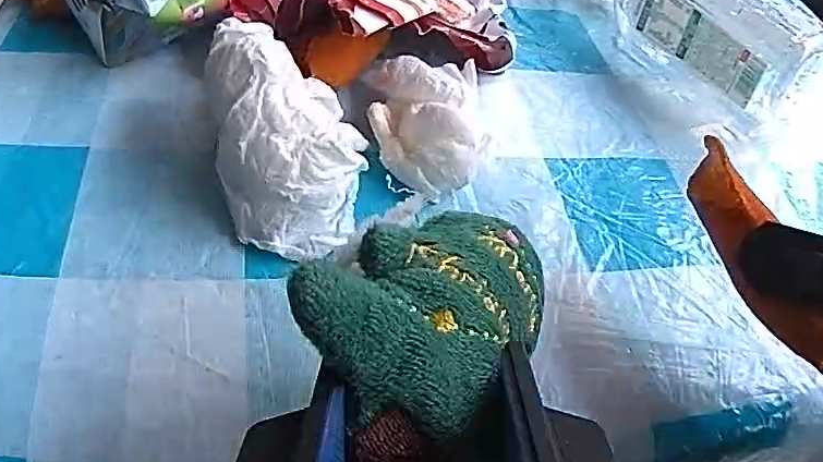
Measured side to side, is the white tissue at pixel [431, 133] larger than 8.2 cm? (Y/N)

N

